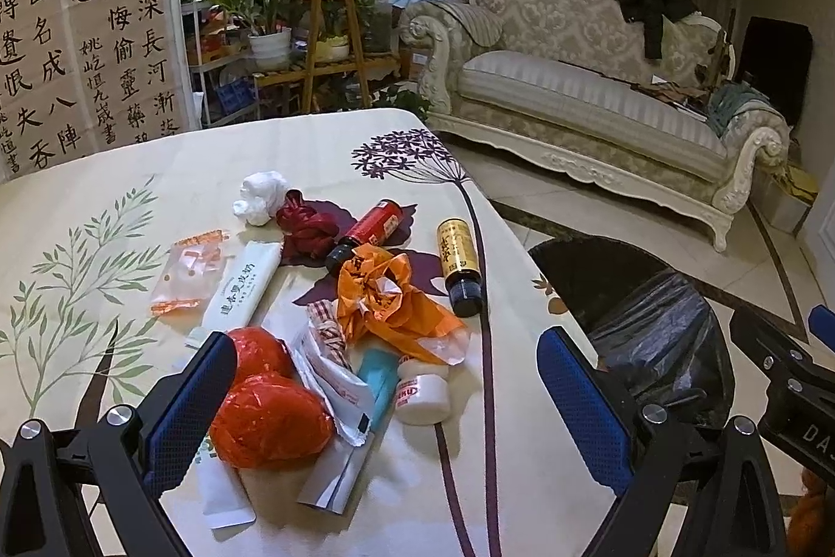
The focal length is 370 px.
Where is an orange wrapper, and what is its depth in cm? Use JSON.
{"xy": [379, 300], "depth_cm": 17.6}
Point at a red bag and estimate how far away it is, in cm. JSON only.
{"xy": [267, 420], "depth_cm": 12.7}
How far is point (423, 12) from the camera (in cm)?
147.9
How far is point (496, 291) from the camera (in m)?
0.238
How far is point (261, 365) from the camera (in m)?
0.163
